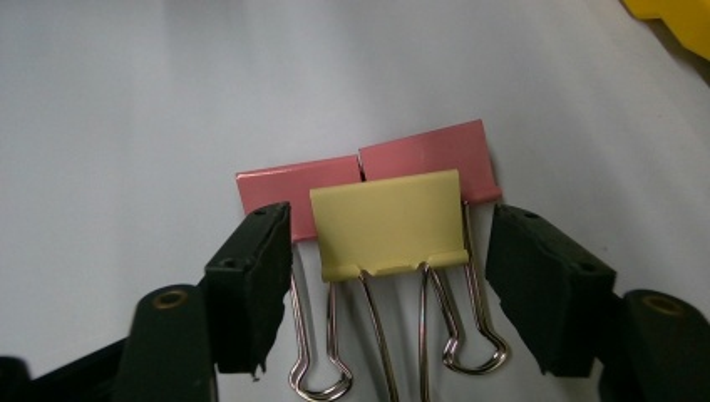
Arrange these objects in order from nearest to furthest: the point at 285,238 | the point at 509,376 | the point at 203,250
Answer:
the point at 285,238 < the point at 509,376 < the point at 203,250

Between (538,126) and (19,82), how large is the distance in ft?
0.75

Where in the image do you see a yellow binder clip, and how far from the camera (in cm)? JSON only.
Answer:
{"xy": [387, 223], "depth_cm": 10.0}

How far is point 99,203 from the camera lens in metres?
0.14

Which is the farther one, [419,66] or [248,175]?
[419,66]

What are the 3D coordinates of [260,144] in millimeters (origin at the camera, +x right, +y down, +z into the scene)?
(-38, -22, 146)

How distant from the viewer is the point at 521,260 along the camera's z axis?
0.08 metres

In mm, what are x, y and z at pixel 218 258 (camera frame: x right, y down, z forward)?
(-25, 11, 67)

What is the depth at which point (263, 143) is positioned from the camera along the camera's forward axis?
5.77 inches

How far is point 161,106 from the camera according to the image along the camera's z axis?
15.7cm

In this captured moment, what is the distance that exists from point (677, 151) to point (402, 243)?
4.31 inches

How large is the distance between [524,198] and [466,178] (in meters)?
0.03

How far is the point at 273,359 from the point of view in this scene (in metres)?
0.12

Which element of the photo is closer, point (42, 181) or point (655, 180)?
point (655, 180)

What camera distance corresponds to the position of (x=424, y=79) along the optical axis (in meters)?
0.15

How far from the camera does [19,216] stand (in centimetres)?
14.4

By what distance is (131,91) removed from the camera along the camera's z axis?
0.16 meters

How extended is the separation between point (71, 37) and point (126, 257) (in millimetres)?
120
